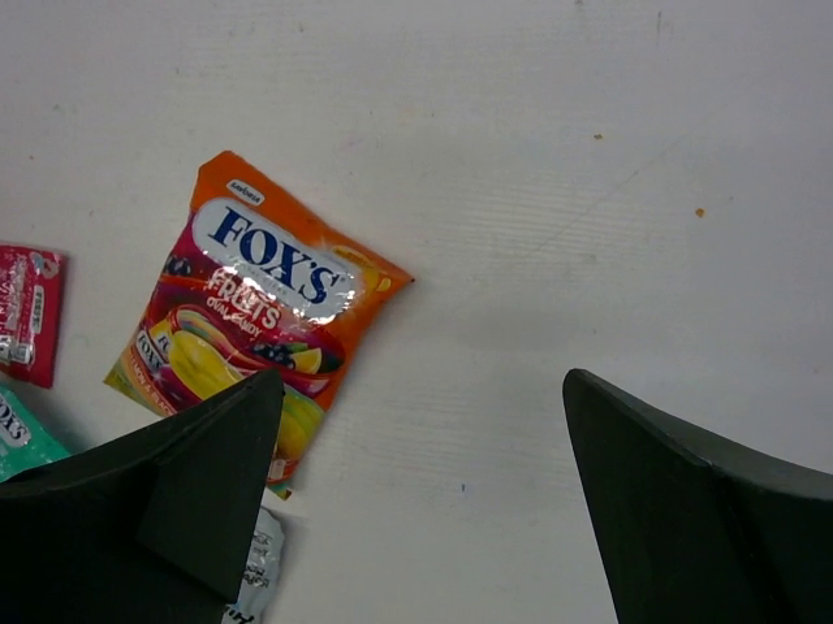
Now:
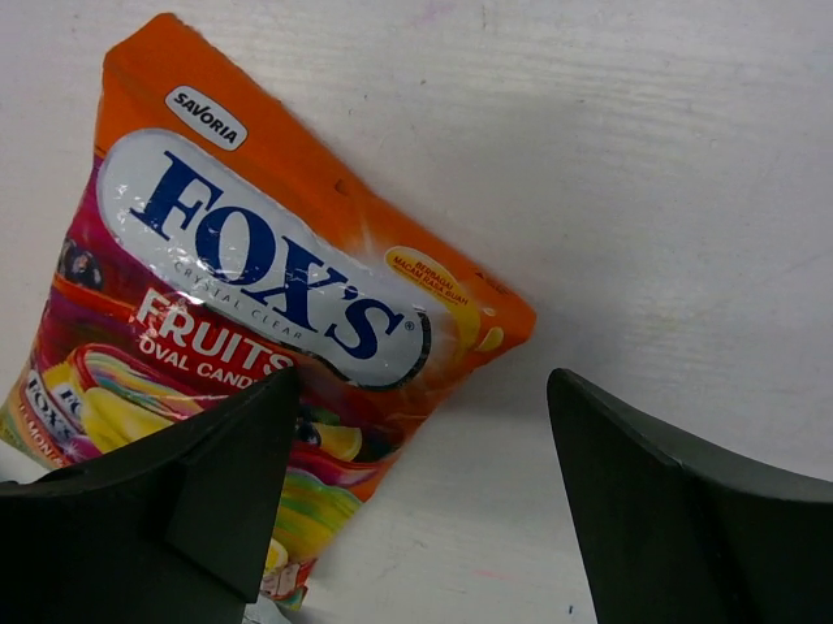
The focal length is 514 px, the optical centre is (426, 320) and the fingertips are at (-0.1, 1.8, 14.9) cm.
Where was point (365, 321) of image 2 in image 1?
[319, 281]
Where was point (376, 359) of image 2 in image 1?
[325, 302]
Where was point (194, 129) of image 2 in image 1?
[239, 197]
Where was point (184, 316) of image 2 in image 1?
[231, 283]
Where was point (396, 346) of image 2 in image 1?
[335, 293]
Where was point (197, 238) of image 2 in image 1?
[240, 245]
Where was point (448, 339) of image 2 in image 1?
[362, 285]
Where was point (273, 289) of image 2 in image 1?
[275, 266]
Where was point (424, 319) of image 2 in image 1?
[350, 276]
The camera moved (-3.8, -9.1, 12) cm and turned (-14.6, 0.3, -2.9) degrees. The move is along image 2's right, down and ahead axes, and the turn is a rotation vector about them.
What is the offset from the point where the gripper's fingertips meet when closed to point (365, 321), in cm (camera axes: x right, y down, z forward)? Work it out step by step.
Same point in image 1: (319, 281)
Lens distortion: small
With the camera's turn undone = (319, 281) rotated by (14.6, -0.3, 2.9) degrees = (316, 138)
Disparity in y = 138 - 321 = -183 px
Pixels from centre = 138 - 320 = -182 px
Depth = (focal length * move down - pixels from centre * move ahead) / disparity = (514 * (-9.1) - (-182) * 12) / (-183) = (-4677.4 - (-2184)) / (-183) = -2493.4 / (-183) = 13.6 cm
Right of the camera = (x - centre x) * depth / focal length = (365 - 426) * 13.6 / 514 = -1.6 cm
Down from the camera = (y - centre y) * depth / focal length = (321 - 320) * 13.6 / 514 = 0.0 cm
Offset = (right, down, depth) - fingertips = (-1.6, 0.0, 13.6) - (-0.1, 1.8, 14.9) = (-1.5, -1.8, -1.3) cm
Between the fingers? no
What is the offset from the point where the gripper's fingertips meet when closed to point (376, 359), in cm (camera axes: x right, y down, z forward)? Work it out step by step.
Same point in image 1: (325, 302)
Lens distortion: small
With the camera's turn undone = (325, 302) rotated by (14.6, -0.3, 2.9) degrees = (322, 161)
Disparity in y = 161 - 359 = -198 px
Pixels from centre = 161 - 320 = -159 px
Depth = (focal length * move down - pixels from centre * move ahead) / disparity = (514 * (-9.1) - (-159) * 12) / (-198) = (-4677.4 - (-1908)) / (-198) = -2769.4 / (-198) = 14.0 cm
Right of the camera = (x - centre x) * depth / focal length = (376 - 426) * 14.0 / 514 = -1.4 cm
Down from the camera = (y - centre y) * depth / focal length = (359 - 320) * 14.0 / 514 = 1.1 cm
Offset = (right, down, depth) - fingertips = (-1.4, 1.1, 14.0) - (-0.1, 1.8, 14.9) = (-1.3, -0.7, -0.9) cm
Between the fingers? maybe
